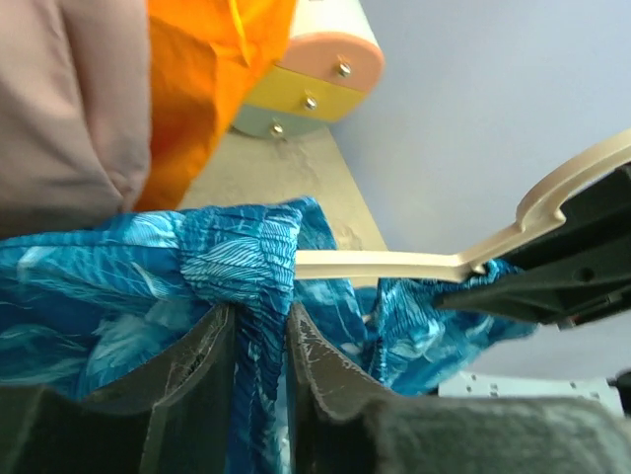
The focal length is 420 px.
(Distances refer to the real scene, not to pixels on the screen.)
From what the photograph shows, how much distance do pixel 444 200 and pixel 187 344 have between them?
2.540 feet

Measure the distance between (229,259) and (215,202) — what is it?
517 mm

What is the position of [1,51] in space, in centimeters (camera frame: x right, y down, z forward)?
(-9.4, -5.5, 11.9)

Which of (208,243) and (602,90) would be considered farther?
(602,90)

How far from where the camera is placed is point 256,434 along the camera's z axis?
0.134 m

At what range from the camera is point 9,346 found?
0.162m

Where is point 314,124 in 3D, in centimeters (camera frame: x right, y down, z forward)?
(-0.4, -19.2, 73.1)

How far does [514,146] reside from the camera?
0.725 metres

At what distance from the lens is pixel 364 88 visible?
0.665m

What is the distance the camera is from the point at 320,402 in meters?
0.068

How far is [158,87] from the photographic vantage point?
220mm

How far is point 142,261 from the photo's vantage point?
0.444 ft

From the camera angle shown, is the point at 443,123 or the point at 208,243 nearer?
the point at 208,243

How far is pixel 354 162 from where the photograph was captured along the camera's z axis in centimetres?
91.5

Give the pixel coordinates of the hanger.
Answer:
[390,265]

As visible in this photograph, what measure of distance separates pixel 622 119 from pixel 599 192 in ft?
1.639

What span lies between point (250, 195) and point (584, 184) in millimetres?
550

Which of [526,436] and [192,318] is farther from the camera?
[192,318]
